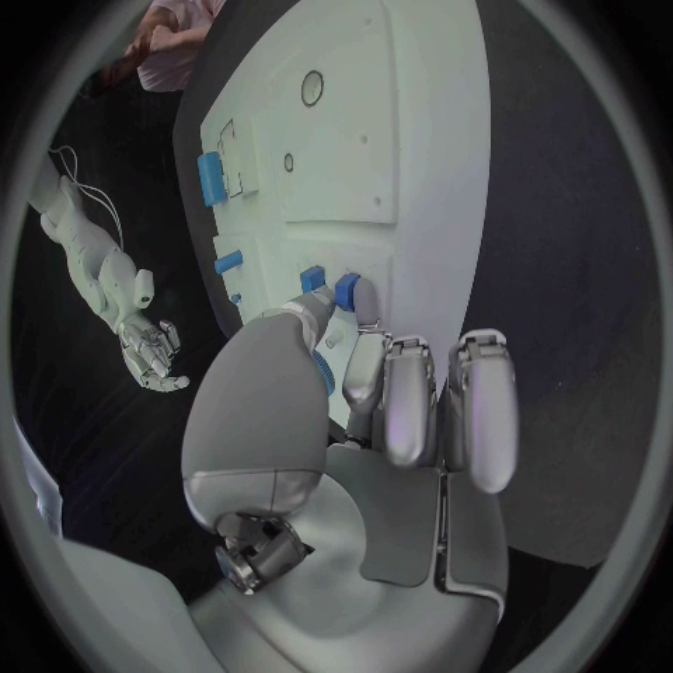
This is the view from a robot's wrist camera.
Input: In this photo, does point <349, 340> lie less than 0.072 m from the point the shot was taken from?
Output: No.
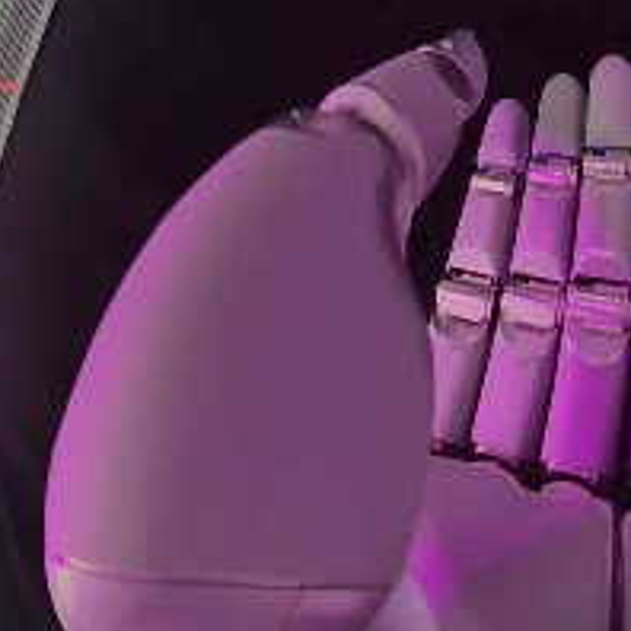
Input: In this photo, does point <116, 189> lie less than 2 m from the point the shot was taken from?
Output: Yes.
